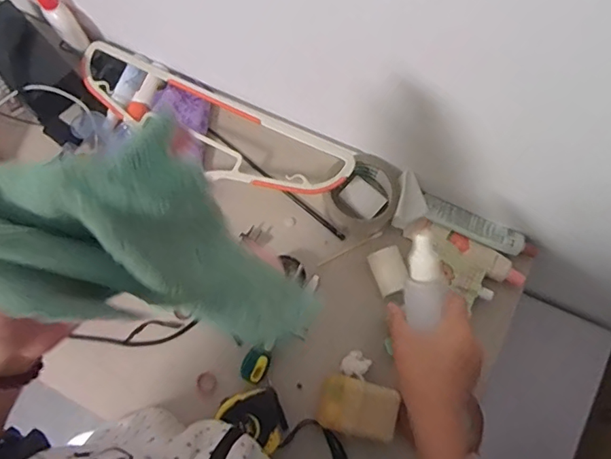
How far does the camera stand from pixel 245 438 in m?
0.512

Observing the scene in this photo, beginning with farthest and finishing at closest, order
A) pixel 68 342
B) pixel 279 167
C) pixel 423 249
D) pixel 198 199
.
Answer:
1. pixel 279 167
2. pixel 68 342
3. pixel 423 249
4. pixel 198 199

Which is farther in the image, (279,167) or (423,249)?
(279,167)

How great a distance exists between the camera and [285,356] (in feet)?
2.047

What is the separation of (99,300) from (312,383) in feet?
1.189

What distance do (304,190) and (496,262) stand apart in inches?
9.81

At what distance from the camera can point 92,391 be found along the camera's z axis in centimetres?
60.8

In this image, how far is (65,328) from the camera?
0.322 metres

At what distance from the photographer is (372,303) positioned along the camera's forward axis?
0.624 meters

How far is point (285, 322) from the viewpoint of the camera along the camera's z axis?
39.8 centimetres

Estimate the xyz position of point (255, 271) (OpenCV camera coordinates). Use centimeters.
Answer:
(-3.5, 2.9, 34.8)

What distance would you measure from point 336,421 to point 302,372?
0.074m

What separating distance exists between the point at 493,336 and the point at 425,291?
0.700ft

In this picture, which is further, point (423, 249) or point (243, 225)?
point (243, 225)

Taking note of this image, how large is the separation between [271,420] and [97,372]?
8.83 inches

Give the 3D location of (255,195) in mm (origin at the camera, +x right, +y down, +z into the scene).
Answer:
(-65, -44, 648)

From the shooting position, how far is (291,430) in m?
0.588

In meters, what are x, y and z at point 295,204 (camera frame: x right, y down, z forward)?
(-0.012, -0.033, 0.651)

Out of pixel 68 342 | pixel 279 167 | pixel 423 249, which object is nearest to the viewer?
pixel 423 249

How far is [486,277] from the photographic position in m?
0.622

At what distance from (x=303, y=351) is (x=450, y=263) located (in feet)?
0.690

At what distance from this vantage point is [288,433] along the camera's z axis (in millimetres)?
587

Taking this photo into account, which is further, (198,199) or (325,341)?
(325,341)
